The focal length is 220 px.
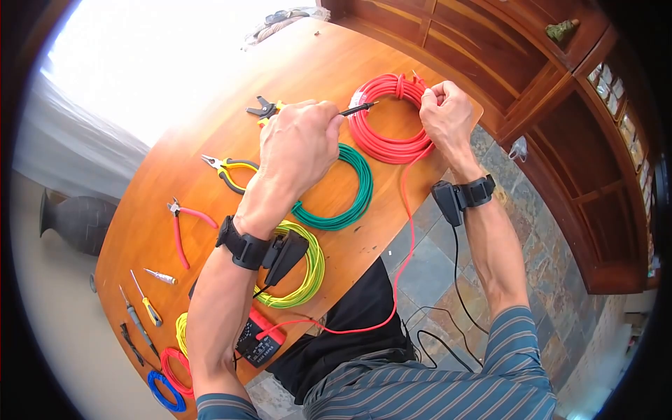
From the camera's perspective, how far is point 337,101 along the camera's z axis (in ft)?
1.232

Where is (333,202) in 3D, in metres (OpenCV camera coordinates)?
(-0.010, -0.009, 0.344)

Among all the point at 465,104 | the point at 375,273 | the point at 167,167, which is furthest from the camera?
the point at 375,273

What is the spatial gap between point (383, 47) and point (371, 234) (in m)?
0.456

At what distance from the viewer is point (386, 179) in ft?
1.125

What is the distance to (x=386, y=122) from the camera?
367 mm

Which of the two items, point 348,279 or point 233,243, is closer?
point 233,243

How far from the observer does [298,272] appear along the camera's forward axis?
0.319m

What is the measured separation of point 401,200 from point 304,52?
0.427 metres

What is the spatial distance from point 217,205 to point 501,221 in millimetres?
475

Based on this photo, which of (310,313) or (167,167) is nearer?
(310,313)

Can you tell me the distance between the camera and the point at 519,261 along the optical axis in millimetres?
223

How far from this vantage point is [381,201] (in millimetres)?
337

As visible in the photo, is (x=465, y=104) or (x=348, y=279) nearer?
(x=465, y=104)

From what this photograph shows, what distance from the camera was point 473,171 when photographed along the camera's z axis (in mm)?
248

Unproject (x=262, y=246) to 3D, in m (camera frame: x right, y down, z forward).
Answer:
(-0.078, 0.039, 0.206)

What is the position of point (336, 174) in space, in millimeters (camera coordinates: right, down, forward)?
(-5, -55, 354)

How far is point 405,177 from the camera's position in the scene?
0.330 m

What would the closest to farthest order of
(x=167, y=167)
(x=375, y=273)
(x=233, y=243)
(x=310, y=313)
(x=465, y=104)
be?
(x=233, y=243)
(x=465, y=104)
(x=310, y=313)
(x=167, y=167)
(x=375, y=273)

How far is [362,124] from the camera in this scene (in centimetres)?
33.4

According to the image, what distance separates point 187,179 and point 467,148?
514mm

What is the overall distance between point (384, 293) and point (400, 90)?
1.596ft

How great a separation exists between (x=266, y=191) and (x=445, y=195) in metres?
0.236
